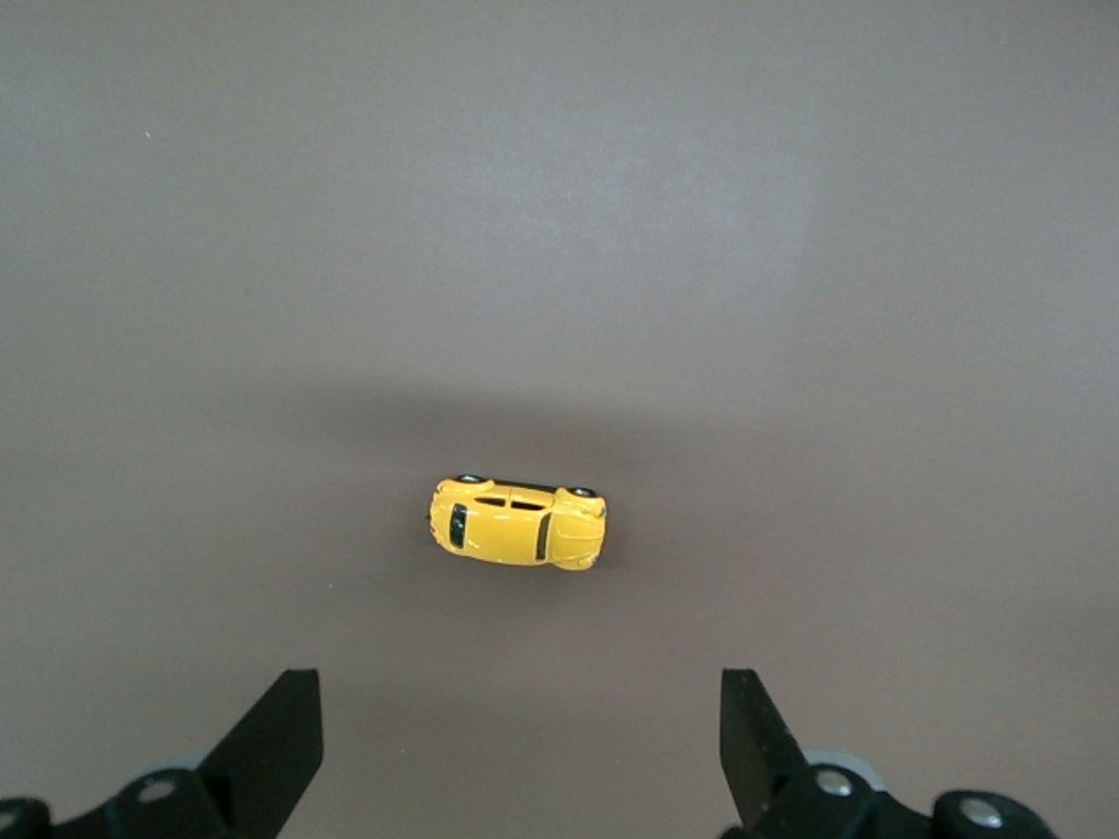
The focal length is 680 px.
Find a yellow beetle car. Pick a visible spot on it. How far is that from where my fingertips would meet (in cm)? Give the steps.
Where the fingertips would meet: at (522, 683), depth ≈ 16.4 cm
Yellow beetle car: at (511, 523), depth ≈ 38.4 cm
Ahead = object depth − fingertip depth = 38.4 − 16.4 = 22.0 cm
Right of the fingertips ≈ -2.0 cm
Down from the fingertips ≈ -0.8 cm
Total distance = √(ahead² + right² + down²) = √(22.0² + (-2.0)² + (-0.8)²) = 22.1 cm
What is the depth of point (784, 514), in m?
0.423
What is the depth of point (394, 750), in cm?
45.1
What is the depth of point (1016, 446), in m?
0.417
